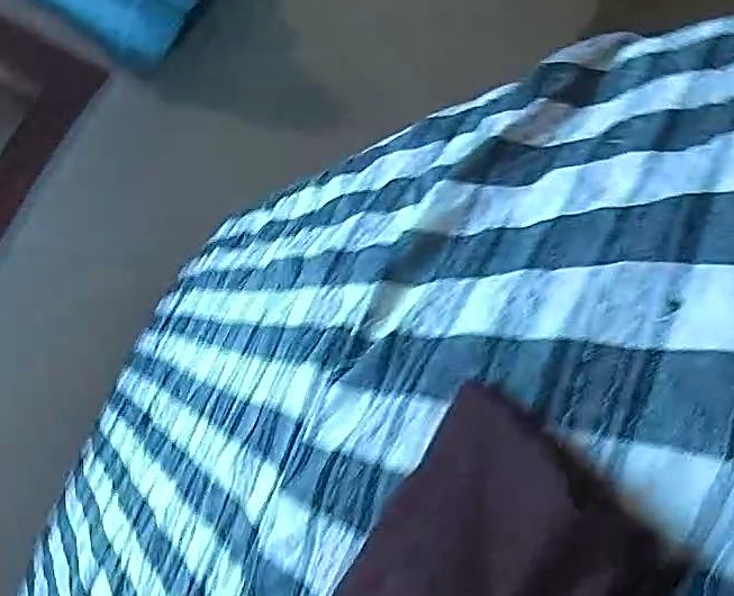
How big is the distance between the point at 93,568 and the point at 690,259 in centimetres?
48.6

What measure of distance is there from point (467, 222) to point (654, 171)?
3.52 inches

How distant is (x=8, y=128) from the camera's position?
901mm

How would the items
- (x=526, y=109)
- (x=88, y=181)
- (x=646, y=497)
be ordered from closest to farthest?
(x=646, y=497), (x=526, y=109), (x=88, y=181)

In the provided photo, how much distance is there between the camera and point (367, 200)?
39.1 cm

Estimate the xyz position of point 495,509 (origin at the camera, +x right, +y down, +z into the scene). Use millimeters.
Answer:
(29, 48, 149)

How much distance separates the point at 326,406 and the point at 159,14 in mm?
690

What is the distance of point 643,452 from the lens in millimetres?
132

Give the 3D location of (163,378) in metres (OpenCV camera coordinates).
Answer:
(-0.182, 0.064, 0.593)

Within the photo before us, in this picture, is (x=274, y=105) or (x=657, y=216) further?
(x=274, y=105)

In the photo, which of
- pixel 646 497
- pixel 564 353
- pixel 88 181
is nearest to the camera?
pixel 646 497

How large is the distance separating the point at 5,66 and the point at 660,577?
103.0 centimetres

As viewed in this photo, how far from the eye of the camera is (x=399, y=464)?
8.06 inches

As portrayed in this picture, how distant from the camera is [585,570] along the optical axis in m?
0.12

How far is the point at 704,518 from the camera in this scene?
0.363 feet

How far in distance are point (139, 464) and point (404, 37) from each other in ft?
2.86

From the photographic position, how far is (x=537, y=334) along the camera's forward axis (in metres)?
0.19

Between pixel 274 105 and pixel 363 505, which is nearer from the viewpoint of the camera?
pixel 363 505

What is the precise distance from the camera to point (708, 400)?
0.12m

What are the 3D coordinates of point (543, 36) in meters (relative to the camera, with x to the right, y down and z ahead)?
(0.320, -0.531, 1.260)

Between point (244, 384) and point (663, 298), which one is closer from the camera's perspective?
point (663, 298)

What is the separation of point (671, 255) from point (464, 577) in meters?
0.09

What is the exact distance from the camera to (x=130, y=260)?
0.91m
